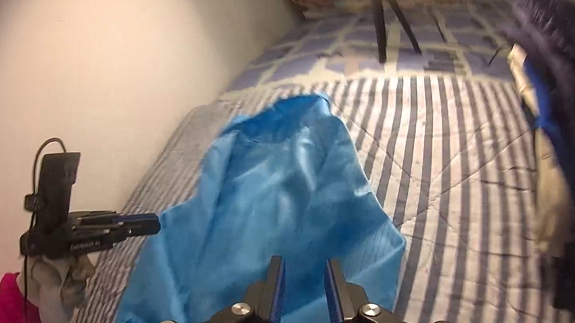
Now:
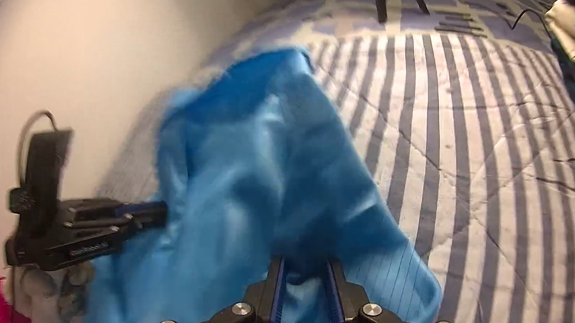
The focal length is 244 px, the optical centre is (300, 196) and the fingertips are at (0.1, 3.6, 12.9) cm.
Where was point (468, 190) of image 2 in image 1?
[429, 189]
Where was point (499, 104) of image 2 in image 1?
[460, 131]
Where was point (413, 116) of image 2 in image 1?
[397, 142]
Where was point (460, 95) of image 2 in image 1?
[431, 126]
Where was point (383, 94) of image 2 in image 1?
[377, 126]
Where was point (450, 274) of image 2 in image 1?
[413, 237]
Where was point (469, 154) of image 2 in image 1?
[432, 166]
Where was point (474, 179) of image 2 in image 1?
[433, 182]
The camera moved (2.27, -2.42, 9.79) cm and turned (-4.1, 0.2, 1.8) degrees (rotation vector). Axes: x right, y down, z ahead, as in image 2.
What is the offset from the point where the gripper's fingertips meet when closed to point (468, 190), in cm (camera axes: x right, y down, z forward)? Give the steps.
Same point in image 1: (429, 189)
Lens distortion: too large to triangulate
Estimated depth ≈ 13.5 cm
Right of the camera ≈ 11.3 cm
Down from the camera ≈ -0.4 cm
From the fingertips = (right, down, depth) - fingertips = (11.3, -0.4, 13.5) - (0.1, 3.6, 12.9) = (11.2, -4.0, 0.6) cm
Between the fingers? no
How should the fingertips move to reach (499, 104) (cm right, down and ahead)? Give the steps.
Same point in image 1: (460, 131)
Lens distortion: too large to triangulate
Estimated depth ≈ 15.2 cm
Right of the camera ≈ 17.9 cm
Down from the camera ≈ -8.2 cm
From the fingertips = (right, down, depth) - fingertips = (17.9, -8.2, 15.2) - (0.1, 3.6, 12.9) = (17.8, -11.8, 2.3) cm
Between the fingers? no
